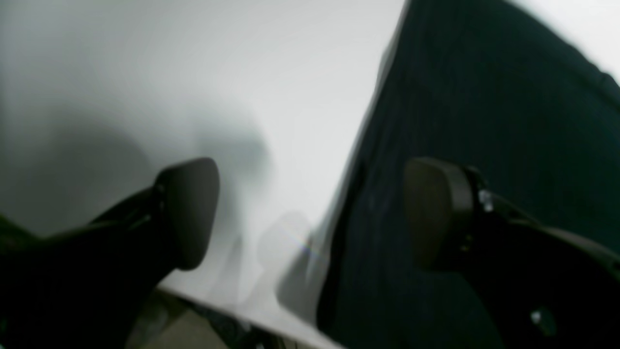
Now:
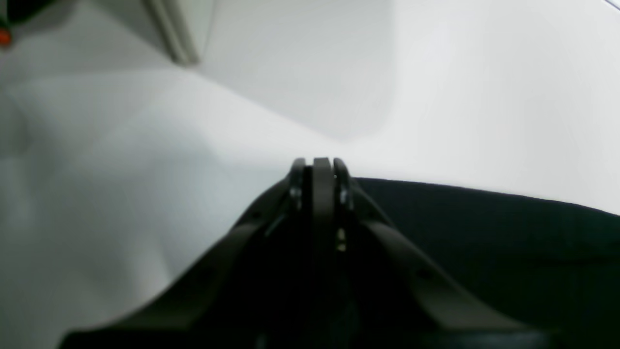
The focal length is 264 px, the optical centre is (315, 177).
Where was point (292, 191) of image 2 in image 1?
on the gripper
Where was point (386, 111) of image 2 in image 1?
out of view
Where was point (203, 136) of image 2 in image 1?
out of view
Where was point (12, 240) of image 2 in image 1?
out of view
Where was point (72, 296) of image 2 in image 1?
out of view
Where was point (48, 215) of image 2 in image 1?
out of view
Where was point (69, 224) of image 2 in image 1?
out of view
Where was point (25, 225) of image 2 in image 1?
out of view
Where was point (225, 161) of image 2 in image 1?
out of view
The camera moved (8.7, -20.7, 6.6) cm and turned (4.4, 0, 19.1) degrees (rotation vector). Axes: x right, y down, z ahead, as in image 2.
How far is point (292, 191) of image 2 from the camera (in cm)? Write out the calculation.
Same point in image 1: it moves with the camera, so can't triangulate
Depth ≈ 9.8 cm
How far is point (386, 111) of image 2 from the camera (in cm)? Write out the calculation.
Same point in image 1: out of view, so can't triangulate
Depth ≈ 22.3 cm
